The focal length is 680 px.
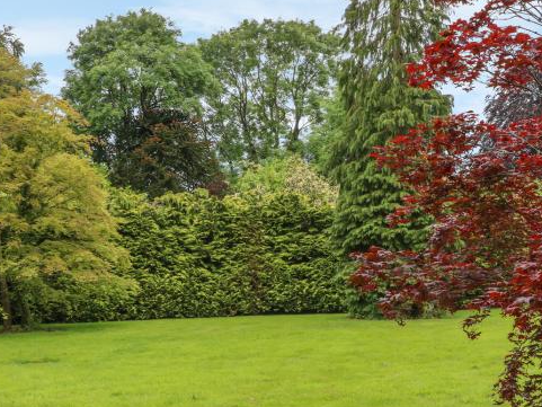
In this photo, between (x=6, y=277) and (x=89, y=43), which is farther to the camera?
(x=89, y=43)

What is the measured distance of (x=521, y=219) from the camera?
475cm

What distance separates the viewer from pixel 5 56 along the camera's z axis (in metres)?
16.9

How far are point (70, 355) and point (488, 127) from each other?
9.05 m

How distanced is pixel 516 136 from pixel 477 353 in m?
6.05

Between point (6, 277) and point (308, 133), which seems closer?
point (6, 277)

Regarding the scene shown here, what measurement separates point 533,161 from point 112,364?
779 cm

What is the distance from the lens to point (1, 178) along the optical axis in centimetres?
1568

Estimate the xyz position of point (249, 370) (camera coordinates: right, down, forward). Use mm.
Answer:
(-294, 2313, 9471)

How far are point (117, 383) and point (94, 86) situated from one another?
2585 cm

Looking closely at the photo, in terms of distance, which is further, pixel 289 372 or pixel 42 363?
pixel 42 363

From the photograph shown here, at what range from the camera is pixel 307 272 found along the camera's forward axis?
1873cm

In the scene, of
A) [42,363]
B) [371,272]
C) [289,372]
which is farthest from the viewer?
[42,363]

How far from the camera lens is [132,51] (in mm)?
32276

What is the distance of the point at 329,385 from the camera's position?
8.23m

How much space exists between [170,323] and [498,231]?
13.4 m

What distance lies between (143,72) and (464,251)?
95.1 feet

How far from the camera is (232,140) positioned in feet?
127

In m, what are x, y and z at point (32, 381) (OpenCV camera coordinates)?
(-3.15, 2.35, 9.19)

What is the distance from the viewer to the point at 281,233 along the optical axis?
19029 millimetres

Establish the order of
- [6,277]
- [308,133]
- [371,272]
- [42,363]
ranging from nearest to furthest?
[371,272]
[42,363]
[6,277]
[308,133]

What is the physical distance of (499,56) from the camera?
4.60m

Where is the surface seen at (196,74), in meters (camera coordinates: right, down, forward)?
(-3.64, -6.32, 33.70)
